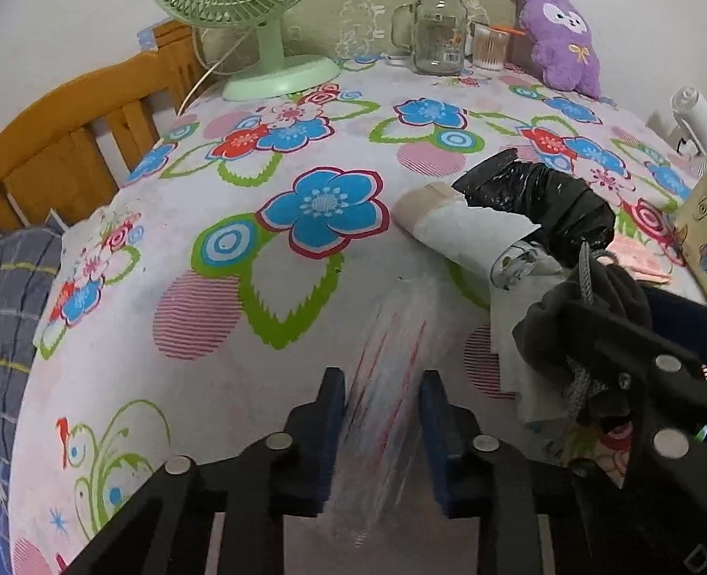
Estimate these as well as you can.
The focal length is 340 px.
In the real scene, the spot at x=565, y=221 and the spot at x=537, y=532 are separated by 129 millimetres, point to point.
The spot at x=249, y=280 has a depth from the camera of 179 millimetres.
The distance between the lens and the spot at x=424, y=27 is 346 millimetres.
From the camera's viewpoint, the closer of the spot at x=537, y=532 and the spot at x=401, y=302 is the spot at x=537, y=532.
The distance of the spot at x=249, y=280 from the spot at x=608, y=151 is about 363 millimetres.
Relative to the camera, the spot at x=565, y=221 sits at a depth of 128 millimetres.
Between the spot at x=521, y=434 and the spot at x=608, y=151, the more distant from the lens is the spot at x=608, y=151.
